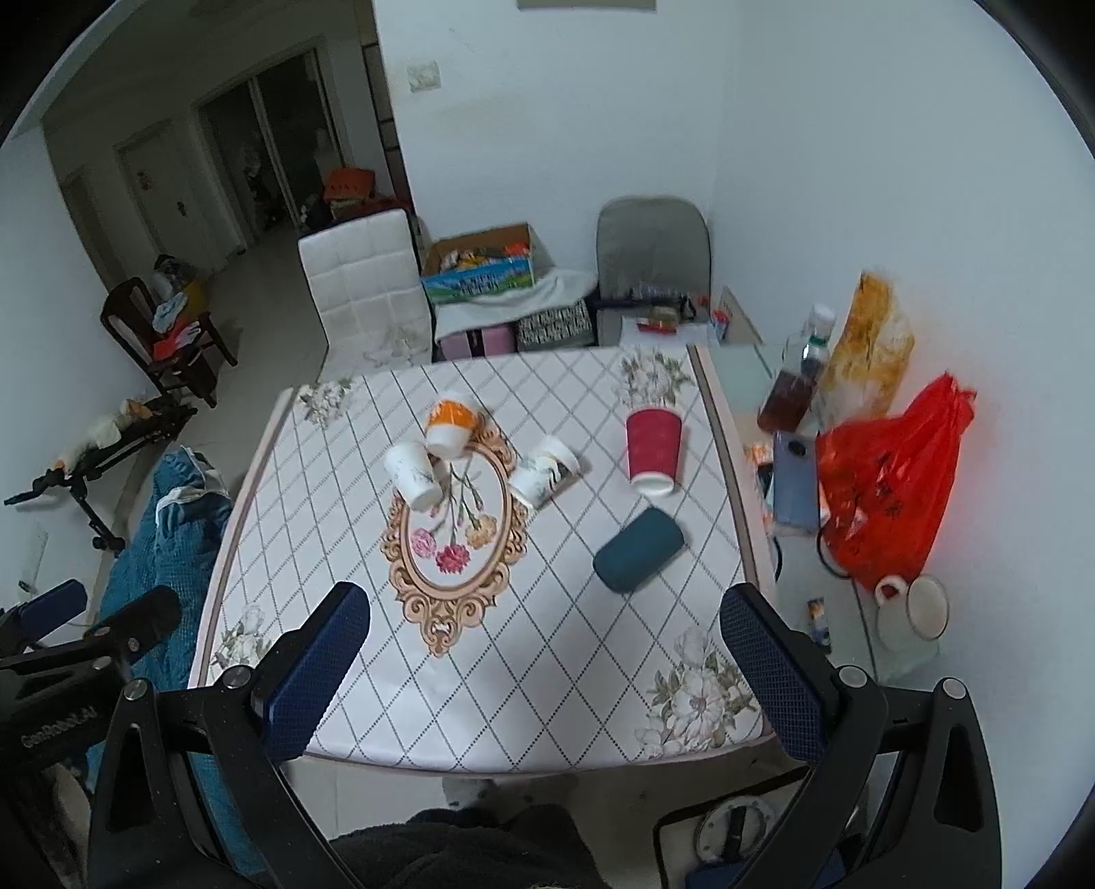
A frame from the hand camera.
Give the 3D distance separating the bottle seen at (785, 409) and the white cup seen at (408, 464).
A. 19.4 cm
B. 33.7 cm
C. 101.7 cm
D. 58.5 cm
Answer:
D. 58.5 cm
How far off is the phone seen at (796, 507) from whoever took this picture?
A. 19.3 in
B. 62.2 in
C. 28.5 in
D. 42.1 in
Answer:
A. 19.3 in
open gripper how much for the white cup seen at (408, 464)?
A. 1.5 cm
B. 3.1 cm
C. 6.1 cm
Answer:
C. 6.1 cm
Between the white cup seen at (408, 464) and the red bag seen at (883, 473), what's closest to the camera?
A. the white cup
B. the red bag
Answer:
B. the red bag
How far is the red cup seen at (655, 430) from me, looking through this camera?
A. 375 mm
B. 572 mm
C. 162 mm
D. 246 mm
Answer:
B. 572 mm
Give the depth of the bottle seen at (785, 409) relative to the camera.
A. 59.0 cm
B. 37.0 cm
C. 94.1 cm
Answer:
A. 59.0 cm
